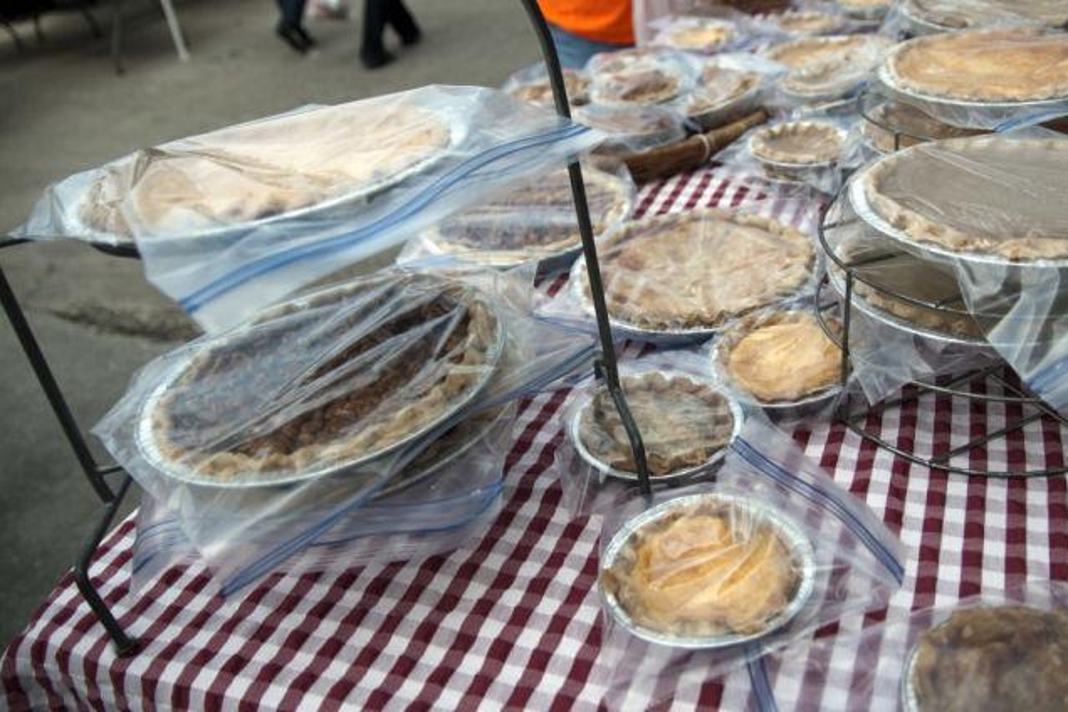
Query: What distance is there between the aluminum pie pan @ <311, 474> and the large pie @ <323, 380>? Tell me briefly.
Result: Somewhere around 8.1 cm.
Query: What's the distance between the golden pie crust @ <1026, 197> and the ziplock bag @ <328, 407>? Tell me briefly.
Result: Roughly 49.6 cm.
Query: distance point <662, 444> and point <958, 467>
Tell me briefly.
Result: About 20.1 cm.
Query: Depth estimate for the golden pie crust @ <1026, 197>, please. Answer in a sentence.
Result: The depth is 71.0 cm.
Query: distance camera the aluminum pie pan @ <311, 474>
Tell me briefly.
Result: 61.6 cm or so.
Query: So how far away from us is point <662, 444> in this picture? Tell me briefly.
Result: Approximately 71.6 cm.
